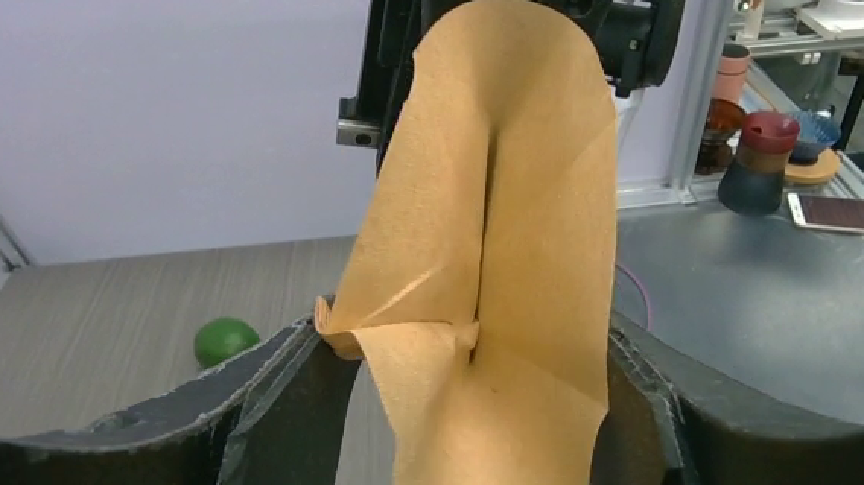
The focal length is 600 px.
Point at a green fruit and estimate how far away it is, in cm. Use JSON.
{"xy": [222, 339], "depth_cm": 67.3}
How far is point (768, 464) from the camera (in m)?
0.053
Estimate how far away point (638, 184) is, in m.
0.928
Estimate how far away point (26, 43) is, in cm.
69.7
